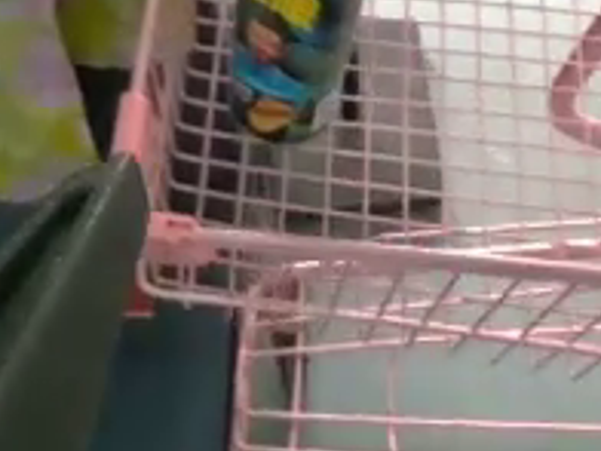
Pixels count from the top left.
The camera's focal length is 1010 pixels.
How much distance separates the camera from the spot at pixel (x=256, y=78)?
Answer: 58.6 cm
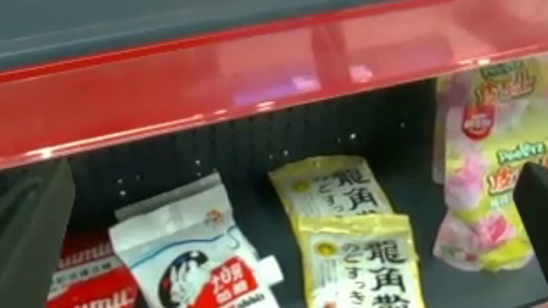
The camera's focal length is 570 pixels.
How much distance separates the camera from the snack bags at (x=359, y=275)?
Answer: 63.0 cm
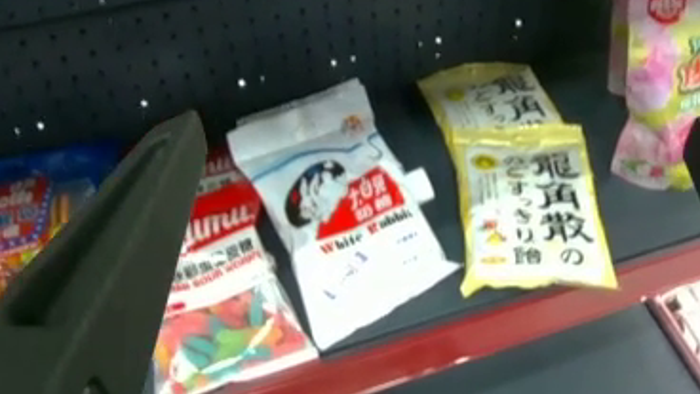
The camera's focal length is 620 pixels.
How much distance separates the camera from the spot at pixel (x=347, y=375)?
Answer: 51.7 cm
